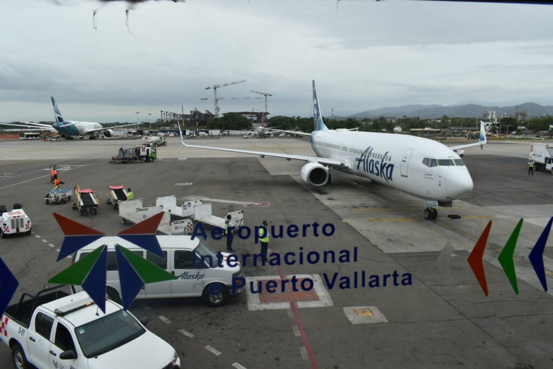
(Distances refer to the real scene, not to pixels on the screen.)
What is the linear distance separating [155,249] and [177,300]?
781 centimetres

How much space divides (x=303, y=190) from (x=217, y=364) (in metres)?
22.9

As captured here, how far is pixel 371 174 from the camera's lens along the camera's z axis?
26.6m

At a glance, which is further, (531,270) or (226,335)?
(531,270)

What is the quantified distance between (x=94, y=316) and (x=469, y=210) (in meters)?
22.8

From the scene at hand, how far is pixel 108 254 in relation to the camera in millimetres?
11320

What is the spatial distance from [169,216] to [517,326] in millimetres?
15324

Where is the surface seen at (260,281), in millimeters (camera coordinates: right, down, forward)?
(-605, 3550, 13555)

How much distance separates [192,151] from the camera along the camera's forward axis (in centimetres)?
7294

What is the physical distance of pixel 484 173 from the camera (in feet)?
137

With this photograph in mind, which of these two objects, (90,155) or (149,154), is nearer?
(149,154)

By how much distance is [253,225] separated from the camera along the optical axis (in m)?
20.6

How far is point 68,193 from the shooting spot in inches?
1075

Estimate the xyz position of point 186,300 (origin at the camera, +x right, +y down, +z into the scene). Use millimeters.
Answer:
(-2983, 3811, 12172)

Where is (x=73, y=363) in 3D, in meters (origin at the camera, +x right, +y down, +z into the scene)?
(-4.12, 3.63, 7.47)

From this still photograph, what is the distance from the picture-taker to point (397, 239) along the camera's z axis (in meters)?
18.2

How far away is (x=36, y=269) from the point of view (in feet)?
47.3

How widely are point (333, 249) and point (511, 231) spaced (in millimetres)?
10366

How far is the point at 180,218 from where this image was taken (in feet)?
68.6

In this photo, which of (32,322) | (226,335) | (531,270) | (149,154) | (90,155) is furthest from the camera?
(90,155)

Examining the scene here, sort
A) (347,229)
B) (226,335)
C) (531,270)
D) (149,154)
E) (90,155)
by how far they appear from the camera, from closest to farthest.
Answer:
(226,335) < (531,270) < (347,229) < (149,154) < (90,155)

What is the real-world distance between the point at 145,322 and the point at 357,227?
13527 mm

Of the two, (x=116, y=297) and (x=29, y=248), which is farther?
(x=29, y=248)
